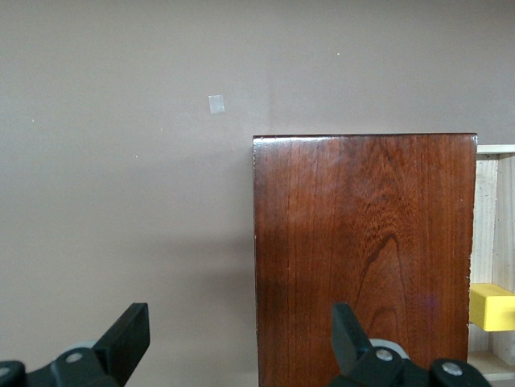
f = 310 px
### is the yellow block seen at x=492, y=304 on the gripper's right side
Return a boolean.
True

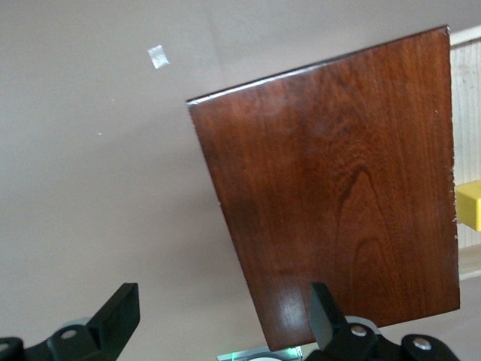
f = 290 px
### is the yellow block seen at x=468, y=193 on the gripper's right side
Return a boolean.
True

